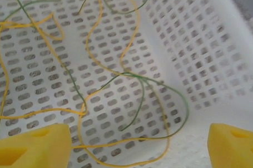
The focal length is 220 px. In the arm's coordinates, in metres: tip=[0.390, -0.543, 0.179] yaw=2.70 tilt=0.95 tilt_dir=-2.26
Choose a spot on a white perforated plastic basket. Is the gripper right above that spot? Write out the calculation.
White perforated plastic basket: at (205, 31)
Spot straight below the gripper: (92, 150)
Error right in the image ≈ 0.094 m
Error up in the image ≈ 0.110 m
Image right, in the arm's axes = (cos(yaw), sin(yaw)) = (cos(2.70), sin(2.70)) = (-0.904, 0.427)
Image up, in the arm's axes = (-sin(yaw), cos(yaw)) = (-0.427, -0.904)
Move = error right × image right + error up × image up = 0.094 × (-0.904, 0.427) + 0.110 × (-0.427, -0.904) = (-0.132, -0.059) m
Goal = tip + move = (0.390, -0.543) + (-0.132, -0.059) = (0.258, -0.602) m
Length of the move = √((-0.132)² + (-0.059)²) = 0.145 m
Lined up (within 0.02 m)? 0.145 ≥ 0.02, so no
